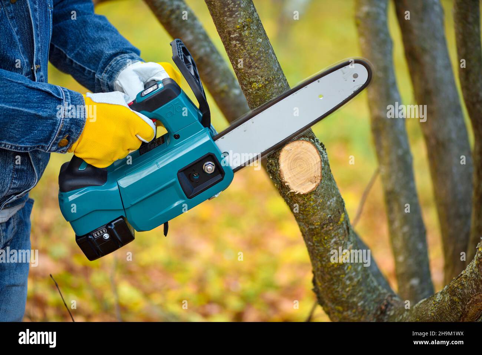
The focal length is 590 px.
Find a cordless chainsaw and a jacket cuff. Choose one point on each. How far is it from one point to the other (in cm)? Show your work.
Cordless chainsaw: at (189, 152), depth ≈ 90.9 cm
Jacket cuff: at (69, 121), depth ≈ 84.3 cm
Difference across the image ≈ 17.0 cm
Depth difference = 90.9 − 84.3 = 6.6 cm
Total distance = √(difference across the image² + depth difference²) = √(17.0² + 6.6²) = 18.2 cm
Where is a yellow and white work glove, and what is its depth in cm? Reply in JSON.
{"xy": [110, 130], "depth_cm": 87.5}
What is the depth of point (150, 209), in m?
0.936
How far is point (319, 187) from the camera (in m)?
0.876
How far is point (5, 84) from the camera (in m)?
0.795
